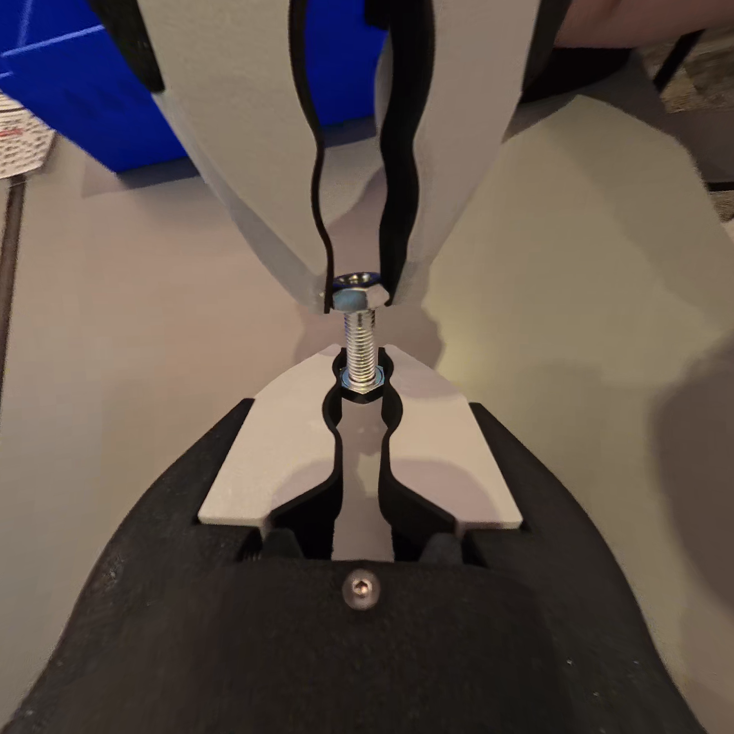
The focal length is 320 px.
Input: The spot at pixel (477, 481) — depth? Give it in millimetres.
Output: 72mm.
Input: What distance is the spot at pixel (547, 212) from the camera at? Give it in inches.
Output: 9.4in.
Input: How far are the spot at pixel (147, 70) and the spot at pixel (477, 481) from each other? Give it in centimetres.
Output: 9.5cm.
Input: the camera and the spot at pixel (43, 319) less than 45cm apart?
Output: Yes.
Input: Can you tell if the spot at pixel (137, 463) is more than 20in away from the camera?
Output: No.
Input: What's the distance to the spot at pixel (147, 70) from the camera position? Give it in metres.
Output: 0.048m.
